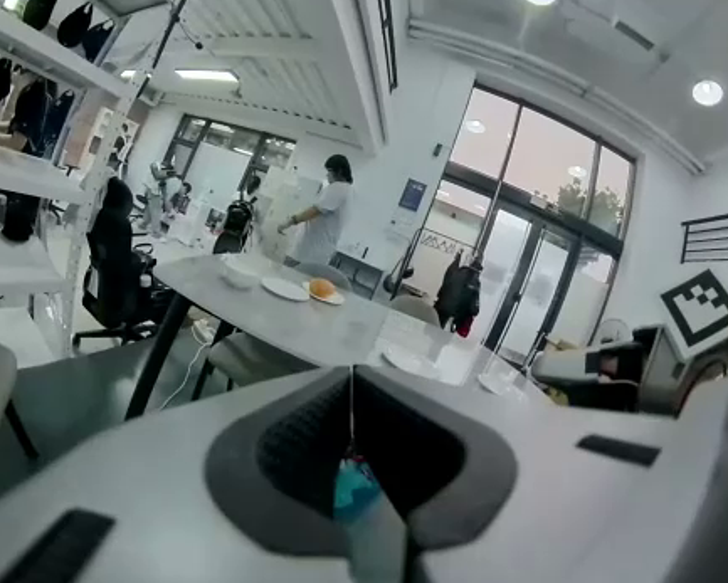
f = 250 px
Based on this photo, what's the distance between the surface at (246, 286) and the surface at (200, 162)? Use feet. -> 17 ft.
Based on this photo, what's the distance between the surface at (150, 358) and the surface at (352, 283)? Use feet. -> 10 ft.
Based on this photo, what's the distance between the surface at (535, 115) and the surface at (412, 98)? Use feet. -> 7 ft.
